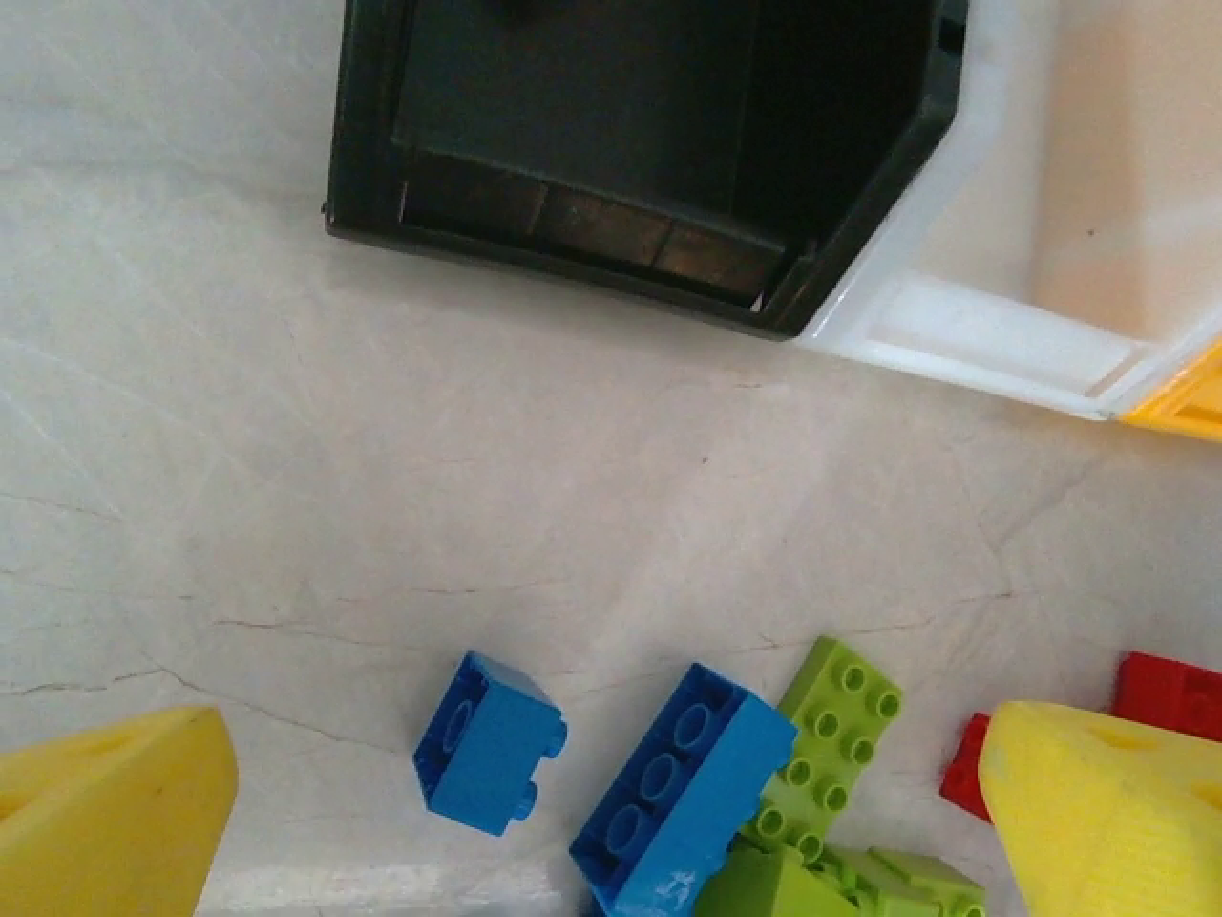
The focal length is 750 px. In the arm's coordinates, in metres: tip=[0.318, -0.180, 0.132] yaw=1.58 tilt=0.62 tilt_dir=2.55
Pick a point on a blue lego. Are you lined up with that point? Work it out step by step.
Blue lego: pixel (493, 725)
Going straight down, the gripper lands at: (443, 613)
Offset right in the picture ≈ 0.006 m
Offset up in the picture ≈ -0.021 m
Picture right, in the arm's axes = (cos(yaw), sin(yaw)) = (cos(1.58), sin(1.58)) = (-0.009, 1.000)
Picture up, in the arm's axes = (-sin(yaw), cos(yaw)) = (-1.000, -0.009)
Move = offset right × picture right + offset up × picture up = 0.006 × (-0.009, 1.000) + (-0.021) × (-1.000, -0.009) = (0.021, 0.006) m
New position = tip + move = (0.318, -0.180) + (0.021, 0.006) = (0.339, -0.174) m
Distance to move = √(0.021² + 0.006²) = 0.022 m
Lined up (within 0.02 m)? 0.022 ≥ 0.02, so no
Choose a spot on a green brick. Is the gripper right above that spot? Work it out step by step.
Green brick: pixel (842, 702)
Going straight down, the gripper lands at: (443, 613)
Offset right in the picture ≈ 0.119 m
Offset up in the picture ≈ -0.033 m
Picture right, in the arm's axes = (cos(yaw), sin(yaw)) = (cos(1.58), sin(1.58)) = (-0.009, 1.000)
Picture up, in the arm's axes = (-sin(yaw), cos(yaw)) = (-1.000, -0.009)
Move = offset right × picture right + offset up × picture up = 0.119 × (-0.009, 1.000) + (-0.033) × (-1.000, -0.009) = (0.032, 0.119) m
New position = tip + move = (0.318, -0.180) + (0.032, 0.119) = (0.350, -0.061) m
Distance to move = √(0.032² + 0.119²) = 0.123 m
Lined up (within 0.02 m)? 0.123 ≥ 0.02, so no
